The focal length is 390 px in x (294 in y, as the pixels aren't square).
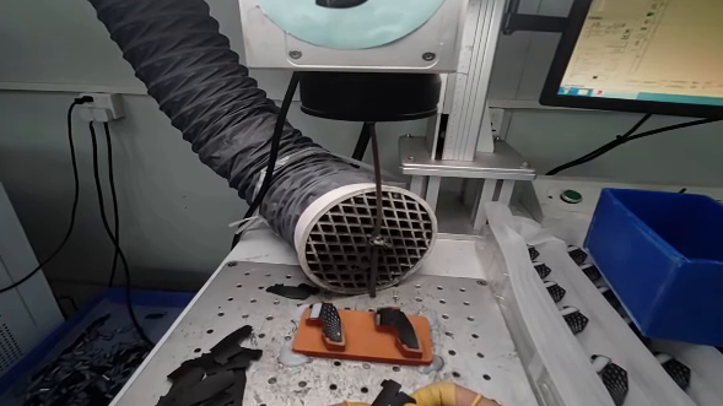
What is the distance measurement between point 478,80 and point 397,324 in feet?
1.23

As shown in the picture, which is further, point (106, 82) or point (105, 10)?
point (106, 82)

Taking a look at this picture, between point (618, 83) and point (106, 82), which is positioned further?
point (106, 82)

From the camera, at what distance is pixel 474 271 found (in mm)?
501

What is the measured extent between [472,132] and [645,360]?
0.35 metres

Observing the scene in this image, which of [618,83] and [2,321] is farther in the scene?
[2,321]

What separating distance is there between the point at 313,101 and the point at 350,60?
71mm

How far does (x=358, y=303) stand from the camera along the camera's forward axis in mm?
435

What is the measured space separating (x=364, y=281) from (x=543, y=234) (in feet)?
0.80

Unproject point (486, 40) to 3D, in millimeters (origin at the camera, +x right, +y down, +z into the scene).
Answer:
(148, -254, 430)

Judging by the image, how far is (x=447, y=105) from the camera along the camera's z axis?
1.568ft

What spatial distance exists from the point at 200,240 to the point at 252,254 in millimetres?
907

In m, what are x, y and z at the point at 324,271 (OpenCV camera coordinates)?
(-0.038, 0.092, 0.417)

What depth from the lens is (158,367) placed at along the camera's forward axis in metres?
0.35

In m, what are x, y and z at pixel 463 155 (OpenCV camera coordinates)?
(0.142, -0.089, 0.533)

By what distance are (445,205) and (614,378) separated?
0.41 meters

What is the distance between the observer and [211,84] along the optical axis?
1.647 ft

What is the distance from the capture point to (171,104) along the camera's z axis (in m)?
0.52

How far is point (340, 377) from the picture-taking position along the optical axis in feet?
1.15

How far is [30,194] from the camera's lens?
1.01 meters

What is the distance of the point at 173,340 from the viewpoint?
1.244ft
